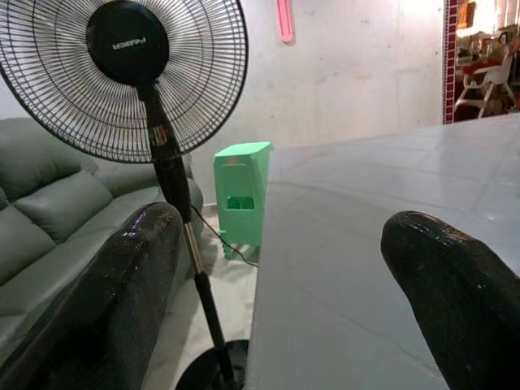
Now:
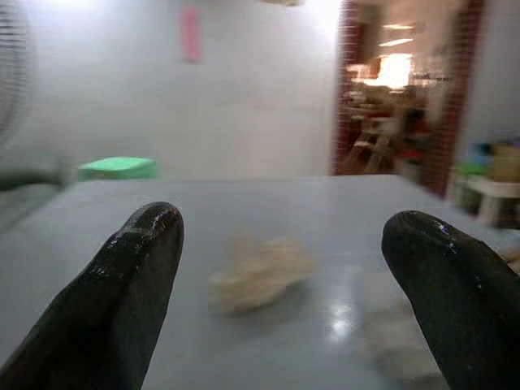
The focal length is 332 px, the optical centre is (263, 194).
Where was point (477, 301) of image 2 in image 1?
on the gripper
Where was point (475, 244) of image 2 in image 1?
on the gripper
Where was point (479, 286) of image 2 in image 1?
on the gripper
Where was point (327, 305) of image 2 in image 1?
out of view
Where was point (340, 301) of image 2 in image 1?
out of view
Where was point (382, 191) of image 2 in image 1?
out of view
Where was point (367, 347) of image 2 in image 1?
out of view
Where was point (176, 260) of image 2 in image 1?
on the gripper
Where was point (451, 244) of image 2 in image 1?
on the gripper
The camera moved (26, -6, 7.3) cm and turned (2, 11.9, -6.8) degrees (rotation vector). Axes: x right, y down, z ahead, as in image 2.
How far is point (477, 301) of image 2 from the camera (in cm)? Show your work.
In image 1: it moves with the camera, so can't triangulate
Depth ≈ 6.7 cm
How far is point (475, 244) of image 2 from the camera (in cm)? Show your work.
In image 1: it moves with the camera, so can't triangulate
Depth ≈ 7.5 cm
